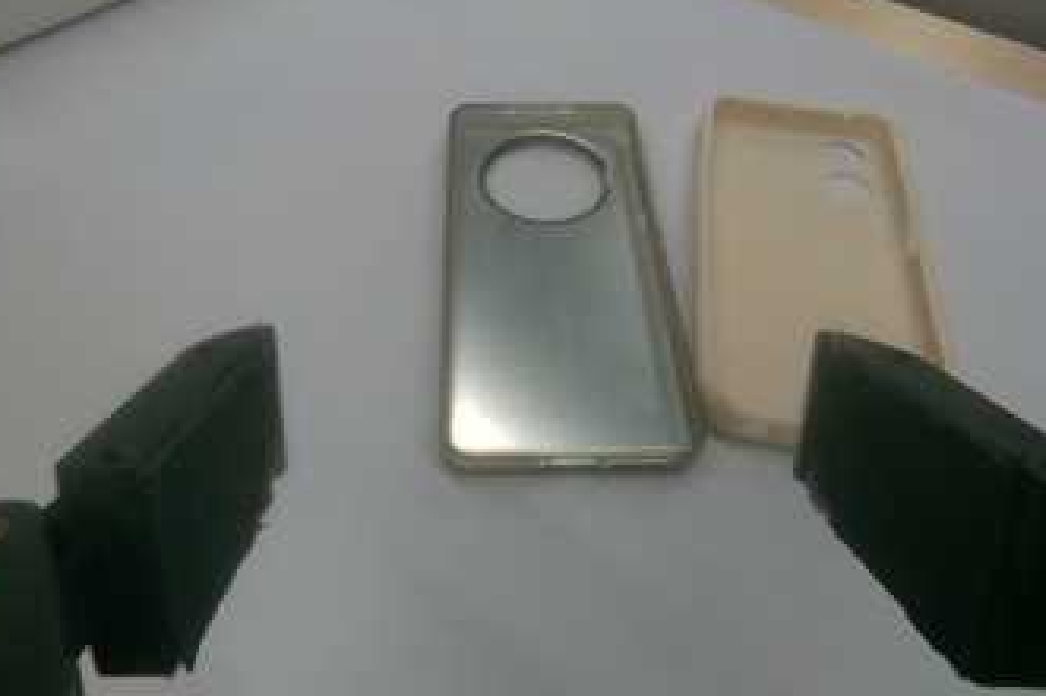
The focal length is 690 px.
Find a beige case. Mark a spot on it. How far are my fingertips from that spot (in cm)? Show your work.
Where the fingertips would meet: at (530, 356), depth ≈ 11.2 cm
Beige case: at (813, 257), depth ≈ 25.2 cm
Forward = object depth − fingertip depth = 25.2 − 11.2 = 14.0 cm
Right of the fingertips ≈ 11.5 cm
Down from the fingertips ≈ -2.8 cm
Straight-line distance = √(forward² + right² + down²) = √(14.0² + 11.5² + (-2.8)²) = 18.3 cm
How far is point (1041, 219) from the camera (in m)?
0.264
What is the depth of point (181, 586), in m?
0.069
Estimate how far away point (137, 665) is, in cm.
6.8
